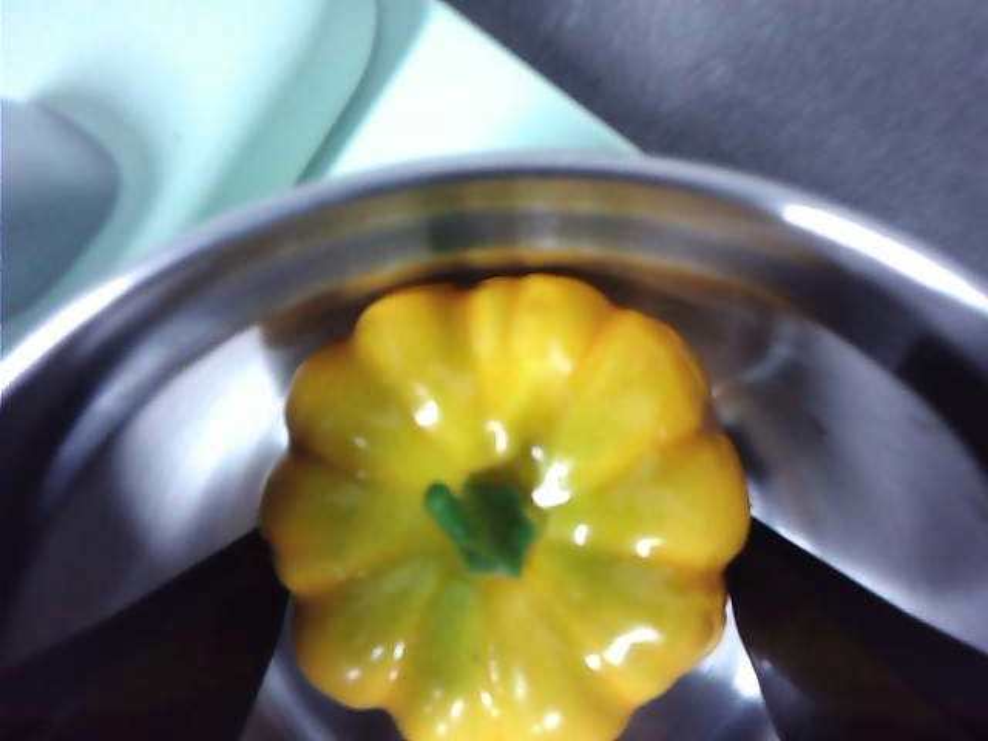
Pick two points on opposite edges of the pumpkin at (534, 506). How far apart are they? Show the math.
Physical span ~ 6.6 cm
Edges: (263, 509), (747, 504)
Apparent span = sqrt((747 - 263)**2 + (509 - 504)**2) = 484 px
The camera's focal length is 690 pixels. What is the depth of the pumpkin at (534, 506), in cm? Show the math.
Distance from the camera = focal length * physical span / apparent span = 690 * 6.6 / 484 = 9.4 cm
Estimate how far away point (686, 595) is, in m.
0.089
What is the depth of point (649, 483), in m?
0.091
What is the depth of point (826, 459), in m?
0.128
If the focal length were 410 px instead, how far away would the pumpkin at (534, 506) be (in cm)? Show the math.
Distance from the camera = focal length * physical span / apparent span = 410 * 6.6 / 484 = 5.6 cm
